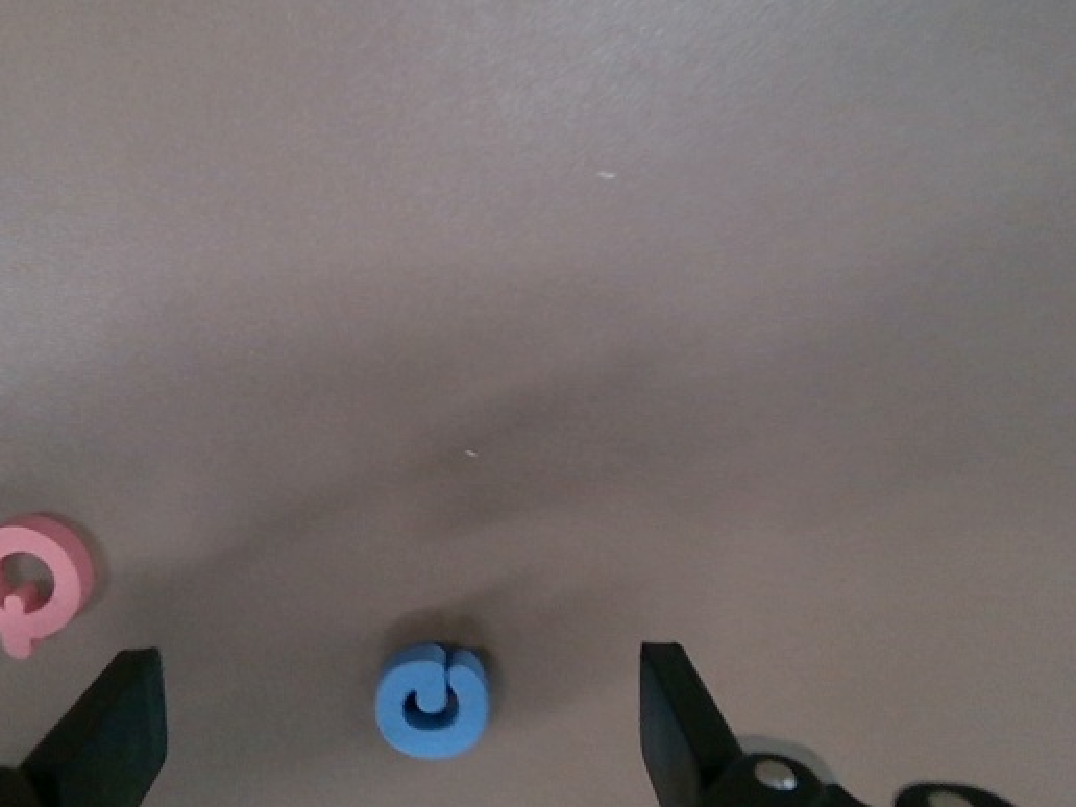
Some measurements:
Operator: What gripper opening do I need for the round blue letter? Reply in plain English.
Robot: The round blue letter has a width of 31 millimeters.
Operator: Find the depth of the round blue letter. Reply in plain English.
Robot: The camera depth at the round blue letter is 218 millimeters.
